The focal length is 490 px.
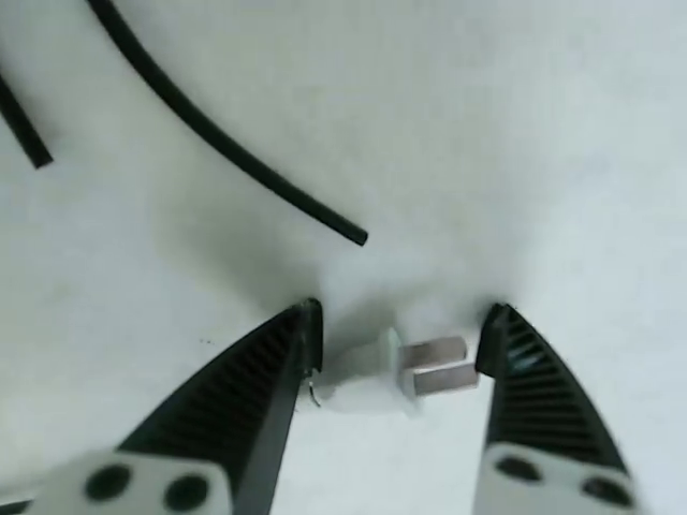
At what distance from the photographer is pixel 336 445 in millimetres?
157

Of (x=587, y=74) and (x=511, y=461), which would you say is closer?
(x=511, y=461)

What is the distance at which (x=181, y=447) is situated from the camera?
0.084 metres

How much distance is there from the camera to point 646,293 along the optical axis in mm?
137

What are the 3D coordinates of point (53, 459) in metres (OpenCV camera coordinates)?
(-0.090, 0.066, 0.155)

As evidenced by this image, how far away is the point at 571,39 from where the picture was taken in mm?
107

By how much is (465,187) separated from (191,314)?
8.0 cm

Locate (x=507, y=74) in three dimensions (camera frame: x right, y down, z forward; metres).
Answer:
(0.038, -0.039, 0.109)

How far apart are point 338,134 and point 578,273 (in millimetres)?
76

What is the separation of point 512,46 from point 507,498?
0.089 m

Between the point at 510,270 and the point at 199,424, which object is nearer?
the point at 199,424

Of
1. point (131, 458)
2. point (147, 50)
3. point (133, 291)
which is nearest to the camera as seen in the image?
point (131, 458)

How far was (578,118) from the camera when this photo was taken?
0.114 meters

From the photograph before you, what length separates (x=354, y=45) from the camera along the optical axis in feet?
0.346

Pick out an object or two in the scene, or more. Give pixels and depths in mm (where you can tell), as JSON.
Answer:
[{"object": "counter", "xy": [559, 118], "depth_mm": 114}, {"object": "loose two-prong plug", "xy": [365, 385], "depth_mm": 137}, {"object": "black cable", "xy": [215, 141]}]

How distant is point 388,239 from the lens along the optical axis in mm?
126

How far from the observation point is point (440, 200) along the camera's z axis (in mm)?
121

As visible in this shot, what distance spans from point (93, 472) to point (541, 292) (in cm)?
11.4
